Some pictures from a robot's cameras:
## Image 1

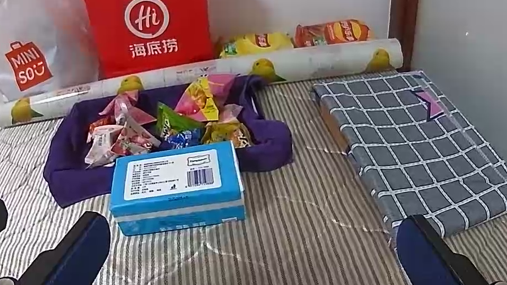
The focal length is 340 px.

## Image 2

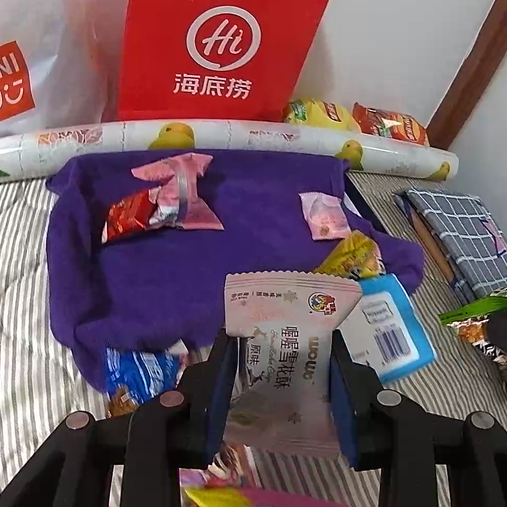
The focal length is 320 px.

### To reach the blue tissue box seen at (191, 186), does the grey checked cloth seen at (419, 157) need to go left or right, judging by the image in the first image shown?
left

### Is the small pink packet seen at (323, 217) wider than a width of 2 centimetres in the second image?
Yes.

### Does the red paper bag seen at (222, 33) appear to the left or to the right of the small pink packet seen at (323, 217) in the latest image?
left

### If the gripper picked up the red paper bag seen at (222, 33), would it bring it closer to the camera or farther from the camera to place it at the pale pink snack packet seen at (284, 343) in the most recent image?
closer

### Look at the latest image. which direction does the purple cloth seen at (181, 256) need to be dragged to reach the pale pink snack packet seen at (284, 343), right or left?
right

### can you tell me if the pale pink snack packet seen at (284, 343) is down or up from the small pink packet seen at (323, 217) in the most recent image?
down

